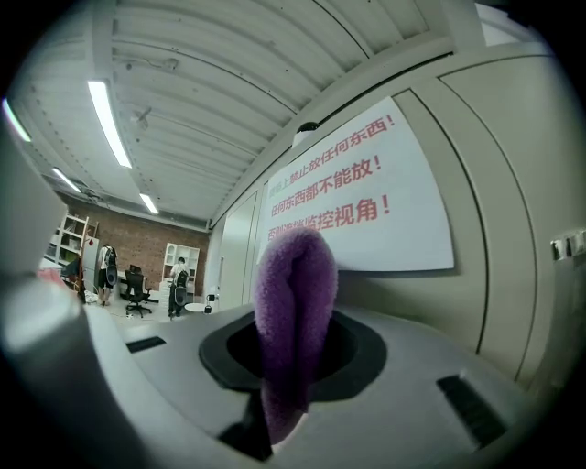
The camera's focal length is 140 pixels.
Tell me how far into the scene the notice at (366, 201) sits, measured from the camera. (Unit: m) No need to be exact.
0.10 m
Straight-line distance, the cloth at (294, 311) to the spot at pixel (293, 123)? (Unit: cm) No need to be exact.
135 cm
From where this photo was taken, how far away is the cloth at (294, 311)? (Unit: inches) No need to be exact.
3 in
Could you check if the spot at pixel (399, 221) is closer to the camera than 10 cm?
yes
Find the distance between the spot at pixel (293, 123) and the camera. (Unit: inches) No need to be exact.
40 in
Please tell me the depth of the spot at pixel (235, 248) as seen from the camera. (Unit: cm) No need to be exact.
32 cm
